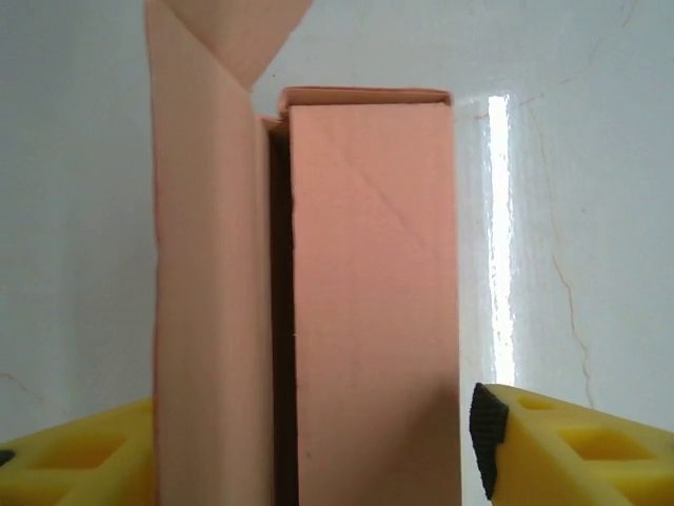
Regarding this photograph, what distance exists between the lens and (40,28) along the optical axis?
0.638ft

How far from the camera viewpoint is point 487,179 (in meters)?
0.203

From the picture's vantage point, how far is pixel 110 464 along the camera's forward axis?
0.200ft

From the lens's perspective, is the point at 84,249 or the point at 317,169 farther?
the point at 84,249

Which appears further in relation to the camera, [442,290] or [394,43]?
[394,43]

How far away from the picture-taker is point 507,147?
20.4 cm

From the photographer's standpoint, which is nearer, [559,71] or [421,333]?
[421,333]

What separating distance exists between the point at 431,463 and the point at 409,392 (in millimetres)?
17

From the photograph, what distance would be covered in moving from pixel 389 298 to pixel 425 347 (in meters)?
0.014

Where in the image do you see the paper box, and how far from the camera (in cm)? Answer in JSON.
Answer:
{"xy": [373, 315], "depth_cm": 9.6}

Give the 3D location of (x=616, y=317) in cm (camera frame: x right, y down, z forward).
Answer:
(14.0, 3.3, 20.5)

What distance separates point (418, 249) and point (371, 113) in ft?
0.110

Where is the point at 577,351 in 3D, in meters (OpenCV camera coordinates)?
(0.119, 0.049, 0.204)

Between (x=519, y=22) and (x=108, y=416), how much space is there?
23.5 centimetres

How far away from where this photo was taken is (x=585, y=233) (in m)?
0.205

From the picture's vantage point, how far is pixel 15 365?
192mm

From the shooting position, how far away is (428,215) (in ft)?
0.320

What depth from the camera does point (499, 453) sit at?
0.079 meters
